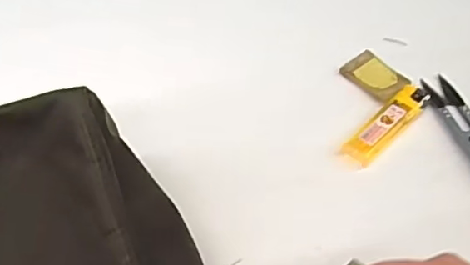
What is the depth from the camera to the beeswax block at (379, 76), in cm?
41.2
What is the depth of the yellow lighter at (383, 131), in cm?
38.1
